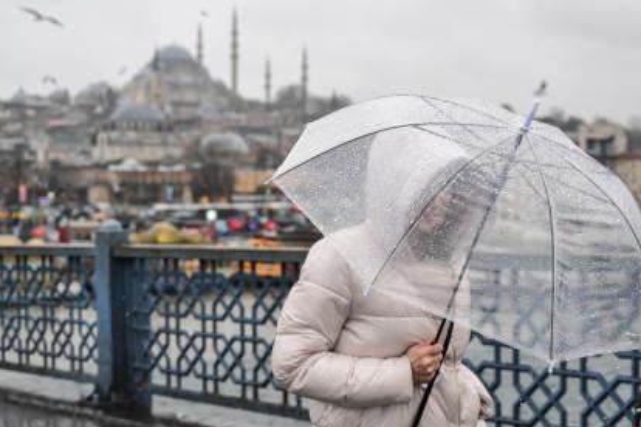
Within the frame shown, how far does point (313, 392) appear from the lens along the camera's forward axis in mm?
2817

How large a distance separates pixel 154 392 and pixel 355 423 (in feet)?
15.5

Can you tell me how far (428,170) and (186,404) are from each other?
19.8ft

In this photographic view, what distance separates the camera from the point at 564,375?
198 inches

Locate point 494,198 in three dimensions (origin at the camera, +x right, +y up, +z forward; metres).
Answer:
(0.46, 0.04, 2.79)

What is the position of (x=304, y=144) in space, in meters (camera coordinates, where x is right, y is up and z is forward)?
(-0.05, 0.20, 3.08)

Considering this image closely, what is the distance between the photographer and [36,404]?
25.8 ft

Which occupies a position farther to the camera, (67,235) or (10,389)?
(67,235)

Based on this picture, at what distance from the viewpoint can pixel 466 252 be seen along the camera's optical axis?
2732 millimetres

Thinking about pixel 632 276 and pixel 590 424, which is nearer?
pixel 632 276

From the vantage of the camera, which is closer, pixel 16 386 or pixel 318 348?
pixel 318 348

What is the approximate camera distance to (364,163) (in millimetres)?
2927

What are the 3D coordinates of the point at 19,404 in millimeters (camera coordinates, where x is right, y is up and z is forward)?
(-2301, -1462, 7935)

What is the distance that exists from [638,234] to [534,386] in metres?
2.34

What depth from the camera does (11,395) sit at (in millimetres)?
8285

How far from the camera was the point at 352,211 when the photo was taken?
9.42 feet

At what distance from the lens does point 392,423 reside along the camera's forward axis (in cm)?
286

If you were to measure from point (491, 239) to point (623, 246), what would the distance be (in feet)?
1.63

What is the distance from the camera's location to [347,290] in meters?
2.85

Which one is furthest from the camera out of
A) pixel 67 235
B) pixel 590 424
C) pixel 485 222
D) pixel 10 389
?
pixel 67 235

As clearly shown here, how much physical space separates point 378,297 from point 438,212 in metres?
0.31

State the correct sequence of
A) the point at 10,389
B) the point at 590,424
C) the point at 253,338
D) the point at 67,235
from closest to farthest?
the point at 253,338 → the point at 10,389 → the point at 590,424 → the point at 67,235

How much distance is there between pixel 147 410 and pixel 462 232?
509 cm
